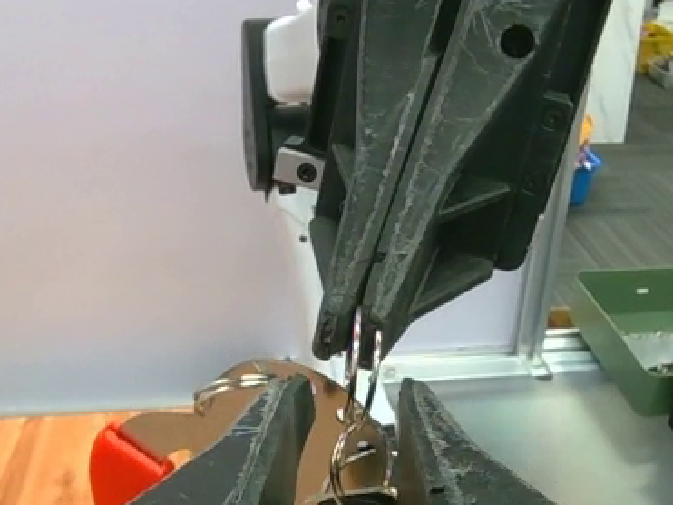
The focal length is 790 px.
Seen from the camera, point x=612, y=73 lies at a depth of 407.9 cm.
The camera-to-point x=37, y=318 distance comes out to 83.9 cm.
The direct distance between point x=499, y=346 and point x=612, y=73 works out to 354.0 cm.
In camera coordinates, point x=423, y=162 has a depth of 16.6 cm.
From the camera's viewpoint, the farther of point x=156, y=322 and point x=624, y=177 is point x=624, y=177.
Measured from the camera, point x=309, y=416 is 14.2 cm away.
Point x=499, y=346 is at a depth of 92.4 cm.
